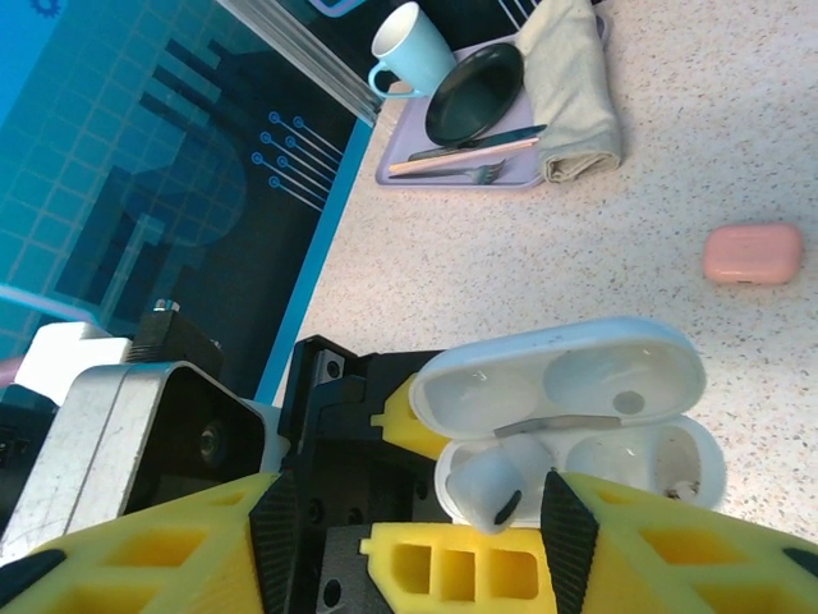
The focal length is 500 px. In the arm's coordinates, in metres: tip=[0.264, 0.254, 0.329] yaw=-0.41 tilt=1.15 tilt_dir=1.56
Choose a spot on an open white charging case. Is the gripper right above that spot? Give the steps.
Open white charging case: at (574, 421)
Going straight down, the gripper lands at: (463, 507)
Gap right in the image ≈ 0.021 m
Gap up in the image ≈ 0.016 m
Image right, in the arm's axes = (cos(yaw), sin(yaw)) = (cos(-0.41), sin(-0.41)) = (0.917, -0.399)
Image up, in the arm's axes = (-sin(yaw), cos(yaw)) = (0.399, 0.917)
Move = gap right × image right + gap up × image up = 0.021 × (0.917, -0.399) + 0.016 × (0.399, 0.917) = (0.026, 0.006) m
New position = tip + move = (0.264, 0.254) + (0.026, 0.006) = (0.290, 0.260) m
Distance to move = √(0.026² + 0.006²) = 0.027 m
Lined up (within 0.02 m)? 0.027 ≥ 0.02, so no
